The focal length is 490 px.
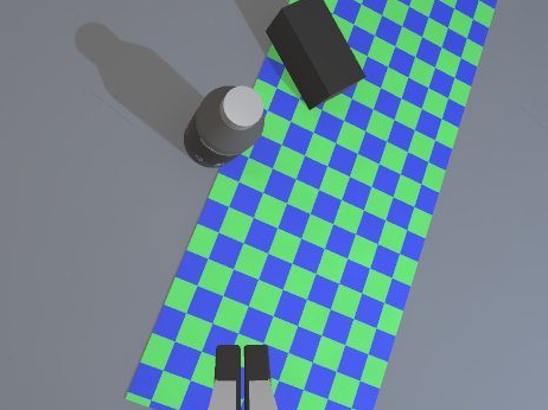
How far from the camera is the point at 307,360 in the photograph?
0.479 meters

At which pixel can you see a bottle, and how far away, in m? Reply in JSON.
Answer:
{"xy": [224, 126], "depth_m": 0.365}

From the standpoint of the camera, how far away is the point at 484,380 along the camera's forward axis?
0.539 metres

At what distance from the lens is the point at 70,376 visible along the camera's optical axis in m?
0.412

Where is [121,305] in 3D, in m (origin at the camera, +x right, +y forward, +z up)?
(-0.135, 0.430, -0.088)

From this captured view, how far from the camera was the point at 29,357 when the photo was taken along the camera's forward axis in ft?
1.323

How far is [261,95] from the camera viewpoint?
48.6cm

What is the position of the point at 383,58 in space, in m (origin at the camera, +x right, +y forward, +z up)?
(0.117, 0.534, 0.158)

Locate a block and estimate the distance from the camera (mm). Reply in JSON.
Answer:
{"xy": [313, 50], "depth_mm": 451}

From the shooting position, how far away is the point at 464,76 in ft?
1.851

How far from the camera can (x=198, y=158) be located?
0.440 meters

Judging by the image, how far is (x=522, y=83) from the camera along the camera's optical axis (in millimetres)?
591
